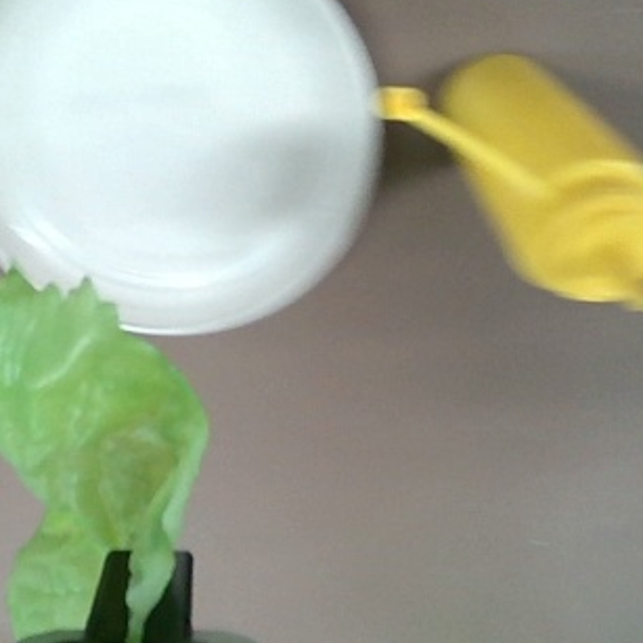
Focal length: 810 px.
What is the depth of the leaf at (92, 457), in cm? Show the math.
Real span ≈ 3.7 cm
Opposite edges: (18, 473), (207, 433)
Span in the image = sqrt((207 - 18)^2 + (473 - 433)^2) = 193 px
Distance from the camera = focal length * real span / span in the image = 810 * 3.7 / 193 = 15.5 cm
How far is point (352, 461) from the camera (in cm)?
49.0
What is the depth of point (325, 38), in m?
0.35
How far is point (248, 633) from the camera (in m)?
0.58
